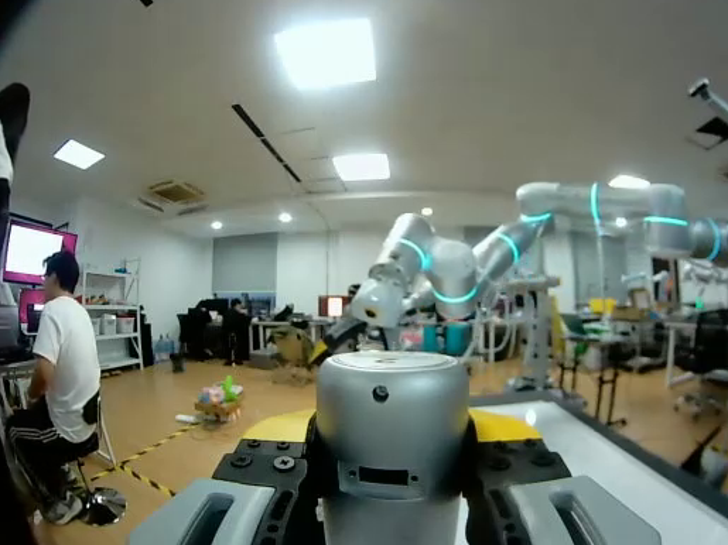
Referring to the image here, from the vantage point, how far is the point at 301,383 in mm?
3701

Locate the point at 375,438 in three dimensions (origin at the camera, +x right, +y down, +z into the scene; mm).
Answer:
(2, 44, 71)

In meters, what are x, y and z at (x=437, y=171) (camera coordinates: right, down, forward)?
(0.873, -1.244, 3.437)

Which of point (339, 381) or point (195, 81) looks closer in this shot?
point (339, 381)

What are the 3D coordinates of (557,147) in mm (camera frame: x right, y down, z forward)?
(1992, -1361, 2476)

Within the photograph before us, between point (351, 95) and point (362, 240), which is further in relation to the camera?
point (362, 240)

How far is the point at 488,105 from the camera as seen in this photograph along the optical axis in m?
2.06

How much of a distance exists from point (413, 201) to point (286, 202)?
187.2cm

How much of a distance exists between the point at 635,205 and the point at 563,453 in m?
0.57

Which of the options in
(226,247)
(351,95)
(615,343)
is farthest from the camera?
(226,247)

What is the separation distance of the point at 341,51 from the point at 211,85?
102.6 cm

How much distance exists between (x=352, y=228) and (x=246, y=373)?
298.6 cm

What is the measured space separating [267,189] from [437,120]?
2510 millimetres

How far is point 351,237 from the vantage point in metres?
5.20

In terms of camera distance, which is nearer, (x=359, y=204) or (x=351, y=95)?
(x=351, y=95)

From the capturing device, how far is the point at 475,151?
2881 mm

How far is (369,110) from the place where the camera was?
2.29 metres

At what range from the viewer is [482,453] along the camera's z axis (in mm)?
65

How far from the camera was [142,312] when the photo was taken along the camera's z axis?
393.2 cm

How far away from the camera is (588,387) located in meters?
2.40

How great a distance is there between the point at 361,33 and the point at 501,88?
1165mm

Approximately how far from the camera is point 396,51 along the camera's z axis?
1580 mm

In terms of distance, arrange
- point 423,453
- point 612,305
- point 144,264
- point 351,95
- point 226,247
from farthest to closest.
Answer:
point 226,247 → point 144,264 → point 612,305 → point 351,95 → point 423,453
